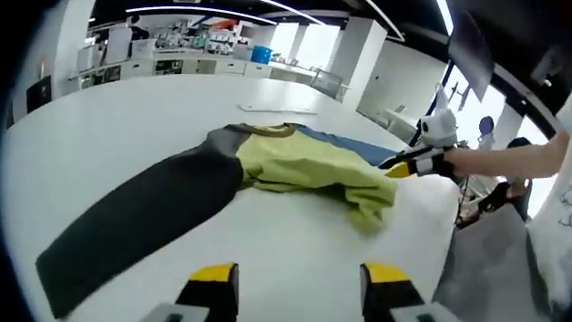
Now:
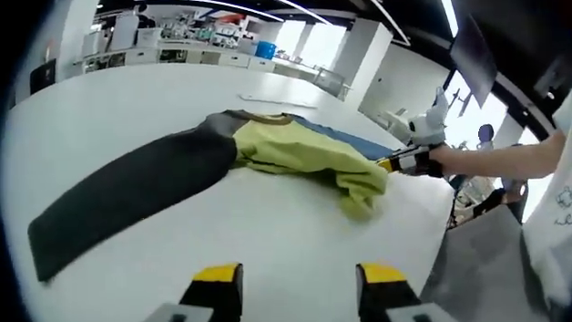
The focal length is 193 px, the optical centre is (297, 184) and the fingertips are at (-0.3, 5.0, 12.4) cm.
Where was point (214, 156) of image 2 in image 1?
[219, 178]
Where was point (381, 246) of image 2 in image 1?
[391, 258]
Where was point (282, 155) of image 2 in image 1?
[289, 172]
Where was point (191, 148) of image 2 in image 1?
[195, 170]
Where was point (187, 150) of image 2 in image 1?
[191, 173]
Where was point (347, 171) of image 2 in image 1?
[357, 186]
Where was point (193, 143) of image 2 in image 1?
[197, 165]
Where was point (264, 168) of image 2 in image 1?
[271, 187]
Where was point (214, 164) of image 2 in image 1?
[220, 187]
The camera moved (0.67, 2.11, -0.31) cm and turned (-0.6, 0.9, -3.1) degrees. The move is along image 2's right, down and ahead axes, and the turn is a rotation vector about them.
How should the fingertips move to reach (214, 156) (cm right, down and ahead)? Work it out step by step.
Same point in image 1: (219, 178)
Lens distortion: too large to triangulate
Estimated depth ~ 23.0 cm
Right of the camera ~ -10.8 cm
Down from the camera ~ -3.6 cm
Offset = (right, down, depth) - fingertips = (-10.8, -3.6, 23.0) - (-0.3, 5.0, 12.4) = (-10.5, -8.6, 10.6) cm
Between the fingers? no
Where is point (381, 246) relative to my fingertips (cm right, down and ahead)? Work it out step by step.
Same point in image 1: (391, 258)
Lens distortion: too large to triangulate
Estimated depth ~ 23.8 cm
Right of the camera ~ 11.5 cm
Down from the camera ~ 8.5 cm
Offset = (right, down, depth) - fingertips = (11.5, 8.5, 23.8) - (-0.3, 5.0, 12.4) = (11.8, 3.5, 11.4) cm
Between the fingers? no
